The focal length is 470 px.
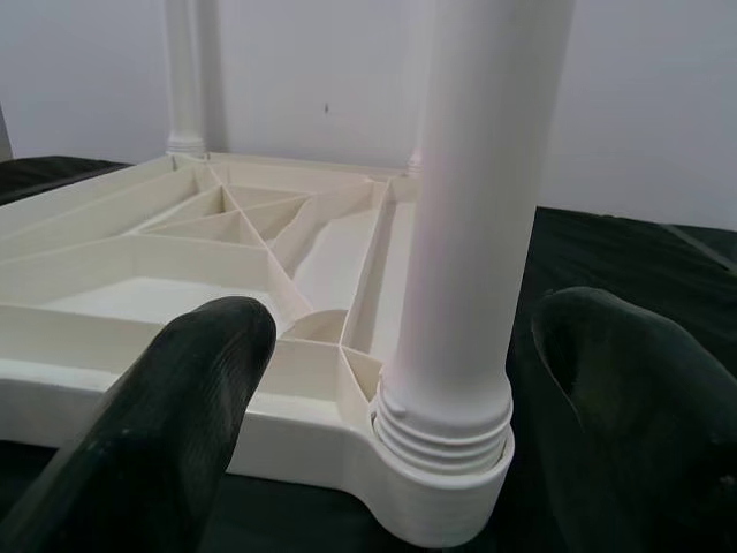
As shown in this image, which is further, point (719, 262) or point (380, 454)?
point (719, 262)

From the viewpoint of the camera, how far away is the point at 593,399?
0.082 m

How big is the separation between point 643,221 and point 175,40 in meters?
0.667

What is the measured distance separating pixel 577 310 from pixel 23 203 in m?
0.367

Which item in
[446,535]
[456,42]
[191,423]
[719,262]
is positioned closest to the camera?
[191,423]

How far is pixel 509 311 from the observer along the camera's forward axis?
0.145 m

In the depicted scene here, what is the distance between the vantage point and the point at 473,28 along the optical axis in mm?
117

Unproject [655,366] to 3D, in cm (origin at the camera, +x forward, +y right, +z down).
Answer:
(6.8, 4.2, 1.4)

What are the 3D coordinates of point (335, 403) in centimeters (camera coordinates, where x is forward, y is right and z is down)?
(21.7, -1.5, 6.2)

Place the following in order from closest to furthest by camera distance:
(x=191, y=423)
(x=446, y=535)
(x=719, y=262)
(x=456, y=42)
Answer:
(x=191, y=423), (x=456, y=42), (x=446, y=535), (x=719, y=262)

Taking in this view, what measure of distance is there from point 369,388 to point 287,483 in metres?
0.052

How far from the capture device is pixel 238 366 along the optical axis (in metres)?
0.082

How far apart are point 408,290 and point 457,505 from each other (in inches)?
3.02

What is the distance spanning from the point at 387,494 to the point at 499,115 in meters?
0.132

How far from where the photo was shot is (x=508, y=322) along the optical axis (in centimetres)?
14.6

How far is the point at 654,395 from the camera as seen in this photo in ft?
0.221

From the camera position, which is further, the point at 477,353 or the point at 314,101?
the point at 314,101

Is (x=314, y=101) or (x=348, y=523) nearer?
(x=348, y=523)

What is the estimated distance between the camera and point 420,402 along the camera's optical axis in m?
0.151

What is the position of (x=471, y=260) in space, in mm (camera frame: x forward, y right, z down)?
(133, 30, -3)

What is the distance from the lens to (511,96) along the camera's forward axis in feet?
0.377

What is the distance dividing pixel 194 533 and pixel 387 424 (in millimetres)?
102

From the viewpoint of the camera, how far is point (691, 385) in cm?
6.3
